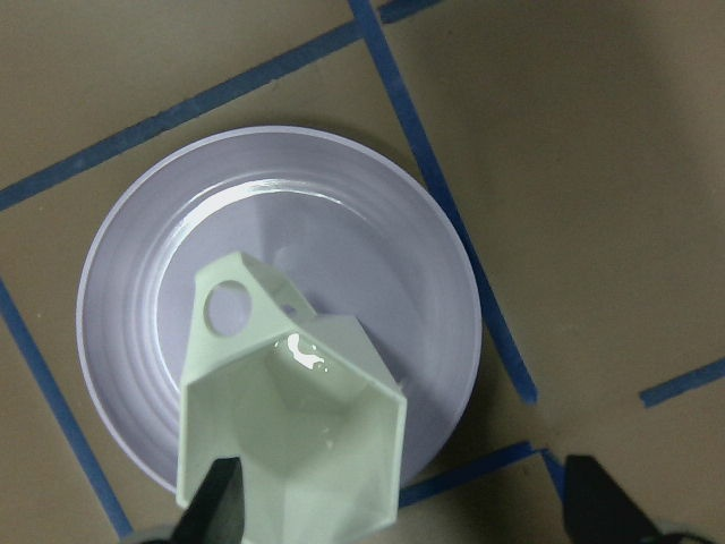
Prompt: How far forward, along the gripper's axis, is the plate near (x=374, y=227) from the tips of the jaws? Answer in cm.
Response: ~11.8 cm

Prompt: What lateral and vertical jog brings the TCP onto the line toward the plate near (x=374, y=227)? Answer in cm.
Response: 0.8 cm left, then 7.0 cm up

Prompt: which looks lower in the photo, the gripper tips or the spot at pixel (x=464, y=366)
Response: the gripper tips

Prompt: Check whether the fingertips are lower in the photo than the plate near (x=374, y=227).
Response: yes

